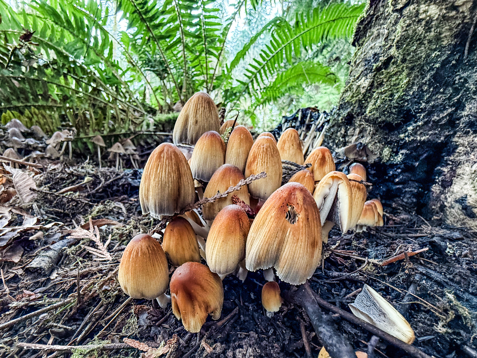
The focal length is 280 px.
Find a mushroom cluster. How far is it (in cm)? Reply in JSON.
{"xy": [236, 215], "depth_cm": 12.4}
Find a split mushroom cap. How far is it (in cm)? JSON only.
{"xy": [286, 235], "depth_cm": 11.4}
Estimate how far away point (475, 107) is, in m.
0.161
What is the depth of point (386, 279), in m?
0.146
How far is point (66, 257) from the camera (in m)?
0.172
